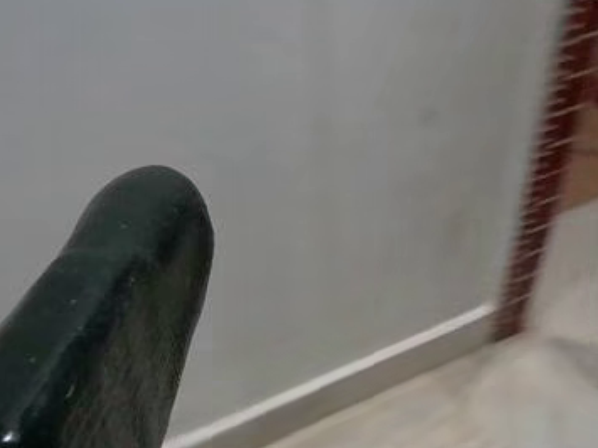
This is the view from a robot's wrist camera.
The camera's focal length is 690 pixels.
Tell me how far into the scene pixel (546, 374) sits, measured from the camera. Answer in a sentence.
The distance between the lens and pixel (546, 374) is 103.4 cm.
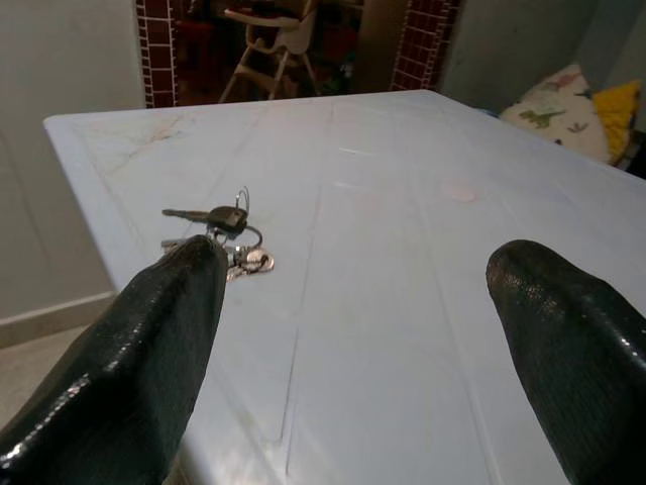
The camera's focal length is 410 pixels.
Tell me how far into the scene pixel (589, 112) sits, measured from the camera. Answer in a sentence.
The distance between the lens and pixel (589, 112) is 110.0 cm.
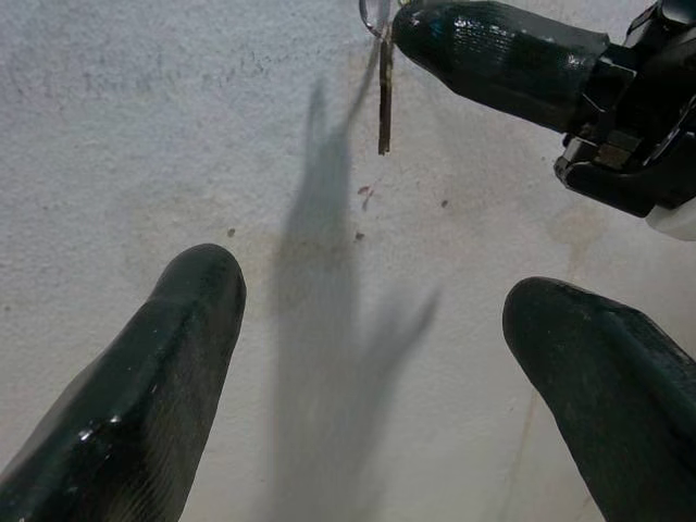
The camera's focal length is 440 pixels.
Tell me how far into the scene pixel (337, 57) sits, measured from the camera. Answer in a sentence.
The distance between the lens and pixel (337, 57) is 18.2 cm.
